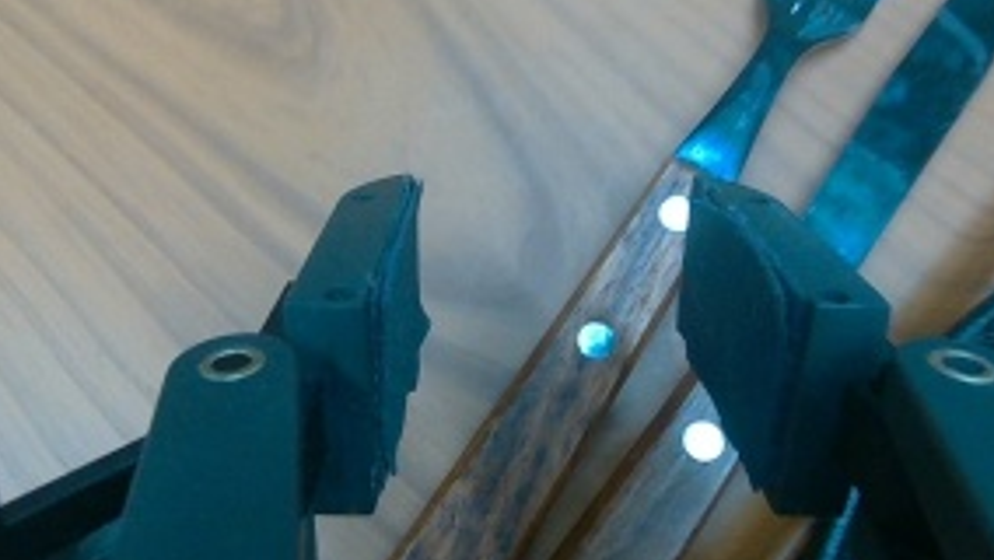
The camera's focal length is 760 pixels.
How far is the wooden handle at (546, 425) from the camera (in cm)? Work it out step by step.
Actual size ≈ 1.3 cm
Endpoints: (505, 397), (577, 447)
Size in pixels = √((577 - 505)² + (447 - 397)²) = 88 px
Depth = focal length · actual size / size in pixels = 760 · 1.3 / 88 = 11.2 cm
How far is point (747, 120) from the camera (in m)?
0.146
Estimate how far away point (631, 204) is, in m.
0.141
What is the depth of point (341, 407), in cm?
7.4
